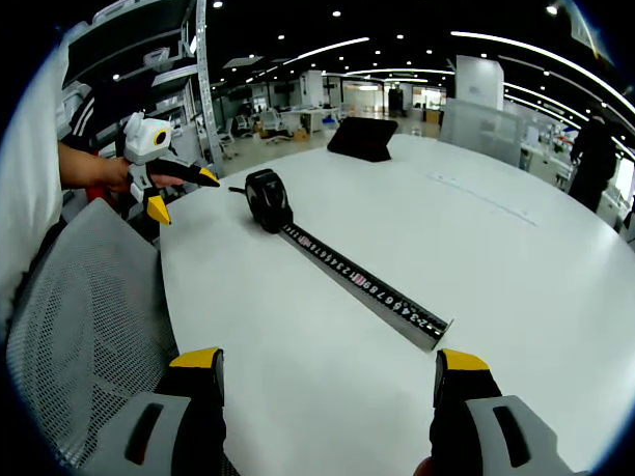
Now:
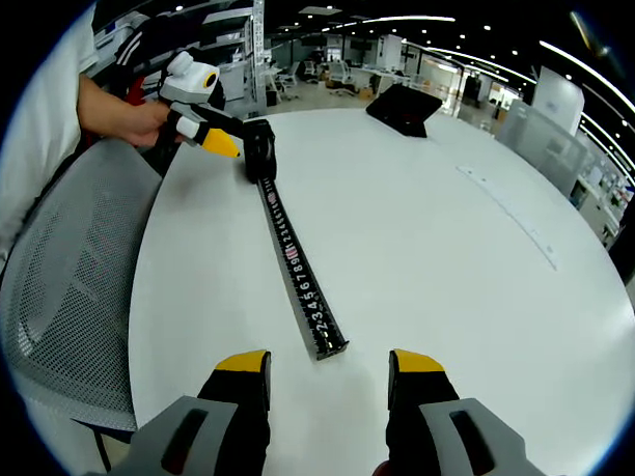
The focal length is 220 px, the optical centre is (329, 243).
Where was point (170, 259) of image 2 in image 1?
[223, 328]
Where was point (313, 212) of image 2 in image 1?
[347, 243]
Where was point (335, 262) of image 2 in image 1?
[393, 276]
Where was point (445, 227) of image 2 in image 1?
[449, 224]
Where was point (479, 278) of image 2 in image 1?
[491, 250]
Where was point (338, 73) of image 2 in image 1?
[270, 120]
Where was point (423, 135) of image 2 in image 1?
[388, 157]
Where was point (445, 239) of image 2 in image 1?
[454, 232]
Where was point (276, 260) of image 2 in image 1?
[345, 291]
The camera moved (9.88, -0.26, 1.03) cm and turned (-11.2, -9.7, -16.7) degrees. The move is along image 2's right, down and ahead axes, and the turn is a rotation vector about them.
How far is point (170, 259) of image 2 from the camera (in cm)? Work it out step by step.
In image 1: (223, 328)
Lens distortion: too large to triangulate
Estimated depth ≈ 20.9 cm
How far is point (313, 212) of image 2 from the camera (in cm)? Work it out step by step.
In image 1: (347, 243)
Lens distortion: small
With the camera's turn undone = (347, 243) rotated by (11.2, 9.7, 16.7) degrees = (391, 210)
Disparity in x = 391 − 313 = 78 px
Pixels from centre = 391 − 329 = 62 px
Depth = (focal length × move right − pixels from centre × move ahead) ÷ disparity = (220 × 9.88 − 62 × 1.03) ÷ 78 = (2173.6 − 63.86) ÷ 78 = 2109.74 ÷ 78 = 27.0 cm
